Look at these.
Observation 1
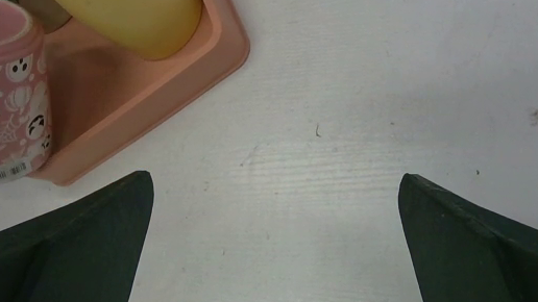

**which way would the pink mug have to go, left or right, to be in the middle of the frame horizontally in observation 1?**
Right.

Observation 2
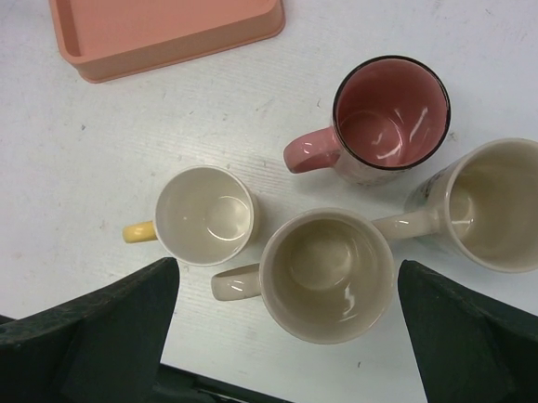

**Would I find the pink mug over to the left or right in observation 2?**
Right.

